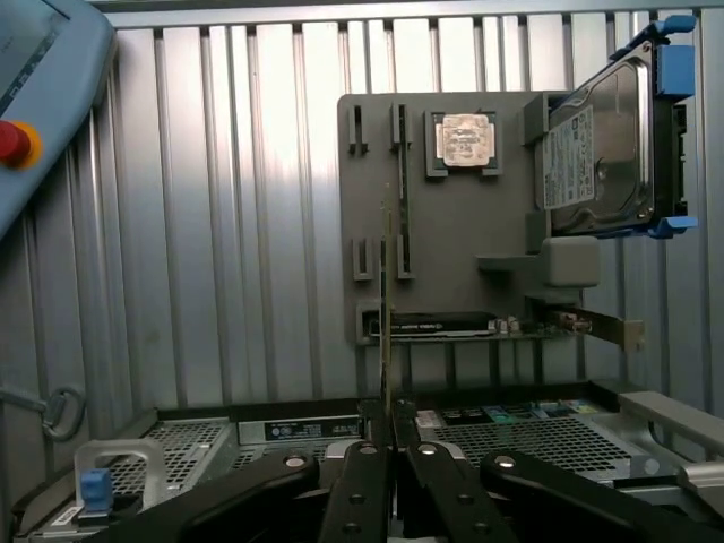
> I need to know if the spot at pixel [300, 95] is closer than 20cm to the camera. Reply YES or NO.
NO.
> I need to know if the spot at pixel [518, 484] is closer than 5cm to the camera. Reply YES or NO.
NO.
> I need to know if the spot at pixel [97, 467] is closer than 20cm to the camera. Reply YES or NO.
NO.
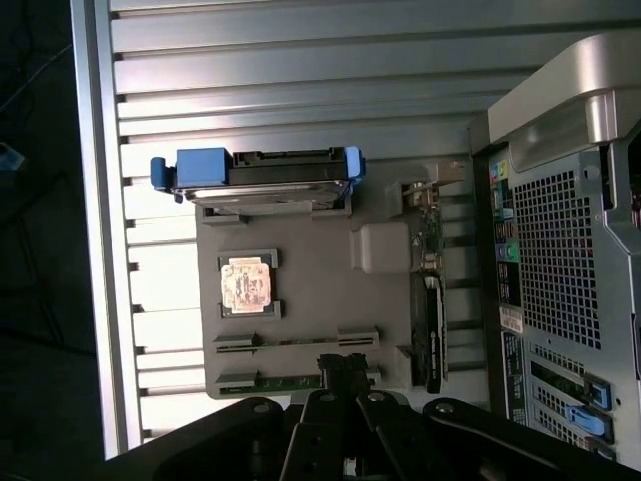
> I need to know if the spot at pixel [470, 386] is closer than 90cm to the camera. Reply YES or NO.
YES.
> I need to know if the spot at pixel [565, 120] is closer than 54cm to the camera. Reply YES or NO.
YES.
> I need to know if the spot at pixel [577, 192] is closer than 40cm to the camera. Reply YES or NO.
YES.
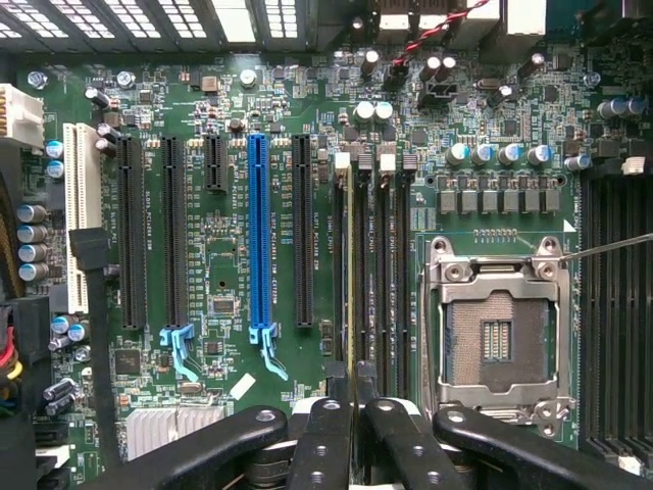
> I need to know if the spot at pixel [619, 346] is closer than 30cm to the camera. Reply YES or NO.
YES.
> I need to know if the spot at pixel [562, 399] is closer than 40cm to the camera. Reply YES or NO.
YES.
> I need to know if the spot at pixel [509, 335] is closer than 10cm to the camera. Reply YES or NO.
NO.
